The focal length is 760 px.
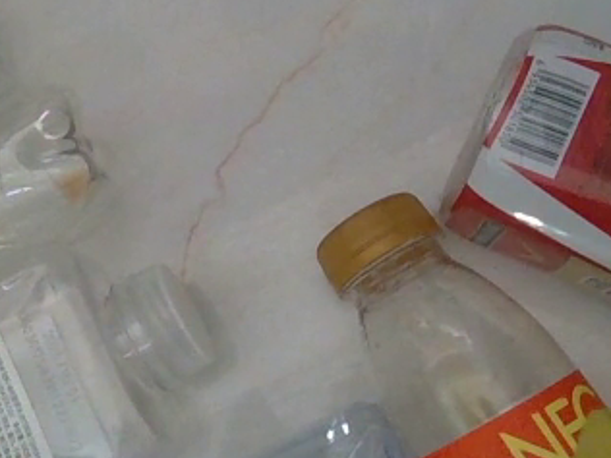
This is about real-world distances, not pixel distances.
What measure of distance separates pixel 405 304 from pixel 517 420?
0.05 metres

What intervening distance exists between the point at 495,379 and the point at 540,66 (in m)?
0.09

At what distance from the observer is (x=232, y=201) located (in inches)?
11.72

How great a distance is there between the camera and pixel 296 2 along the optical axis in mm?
312

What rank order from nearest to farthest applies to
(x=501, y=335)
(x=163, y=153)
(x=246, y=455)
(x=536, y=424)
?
(x=536, y=424)
(x=501, y=335)
(x=246, y=455)
(x=163, y=153)

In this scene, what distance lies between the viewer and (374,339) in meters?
0.25

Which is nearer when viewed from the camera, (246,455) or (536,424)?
(536,424)

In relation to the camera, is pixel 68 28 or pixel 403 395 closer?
pixel 403 395

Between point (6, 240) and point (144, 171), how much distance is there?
0.06 meters

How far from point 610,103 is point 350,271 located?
9.1 centimetres

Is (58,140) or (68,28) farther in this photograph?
(68,28)

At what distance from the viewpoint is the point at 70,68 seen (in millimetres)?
314

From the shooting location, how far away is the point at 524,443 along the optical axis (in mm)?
220

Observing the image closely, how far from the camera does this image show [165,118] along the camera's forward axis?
0.31 m

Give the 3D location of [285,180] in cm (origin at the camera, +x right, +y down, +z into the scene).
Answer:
(-0.9, -1.9, 29.8)

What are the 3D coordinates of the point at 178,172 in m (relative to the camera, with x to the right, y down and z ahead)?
(-0.051, -0.023, 0.301)

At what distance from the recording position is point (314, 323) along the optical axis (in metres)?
0.29

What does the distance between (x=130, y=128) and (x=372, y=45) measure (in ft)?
0.34

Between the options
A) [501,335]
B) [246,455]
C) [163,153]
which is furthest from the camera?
[163,153]

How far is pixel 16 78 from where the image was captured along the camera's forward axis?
31.4 centimetres

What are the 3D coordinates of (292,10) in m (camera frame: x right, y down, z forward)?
(-0.005, -0.091, 0.312)

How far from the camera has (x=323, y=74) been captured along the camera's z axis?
305mm

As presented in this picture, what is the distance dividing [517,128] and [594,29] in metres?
0.10
